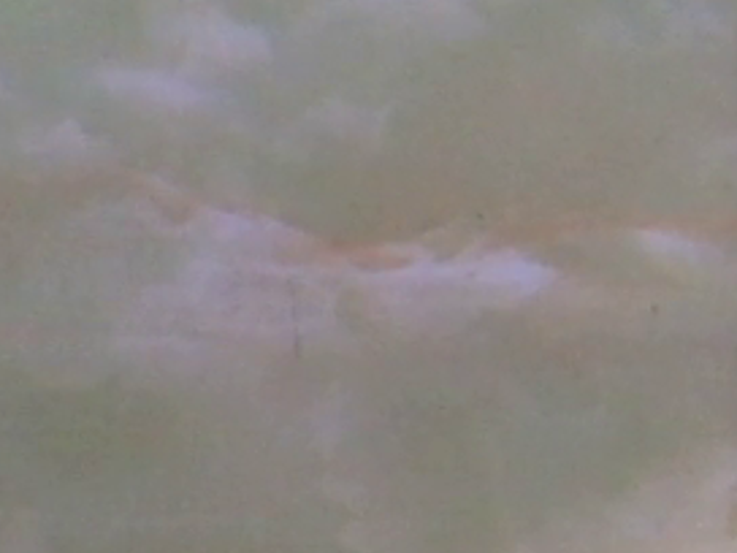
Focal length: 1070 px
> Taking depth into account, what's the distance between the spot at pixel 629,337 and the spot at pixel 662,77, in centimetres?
Estimated: 2.6 centimetres.
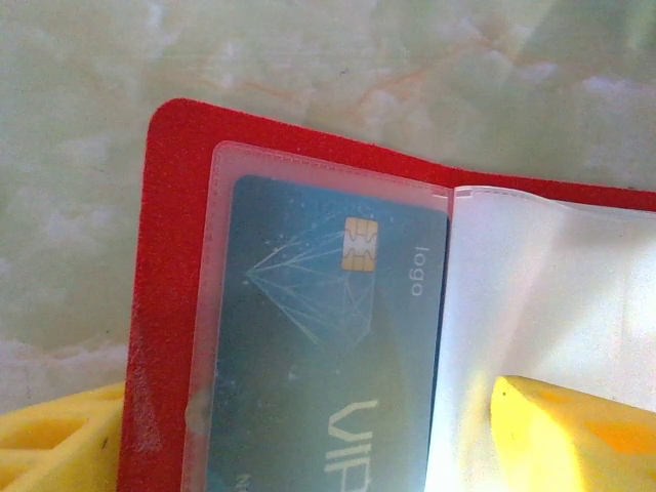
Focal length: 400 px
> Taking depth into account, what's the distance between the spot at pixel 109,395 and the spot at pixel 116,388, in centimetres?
Estimated: 0.3 centimetres.
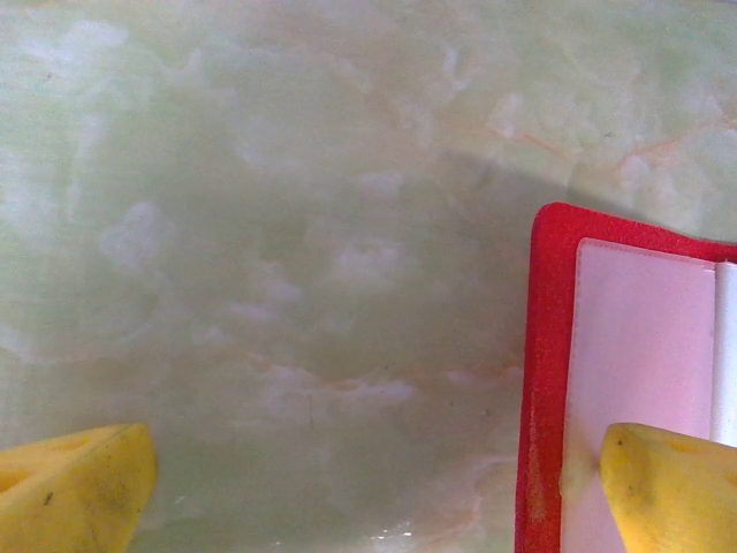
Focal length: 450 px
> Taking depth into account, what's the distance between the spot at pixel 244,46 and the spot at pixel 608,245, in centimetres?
Estimated: 9.9 centimetres.
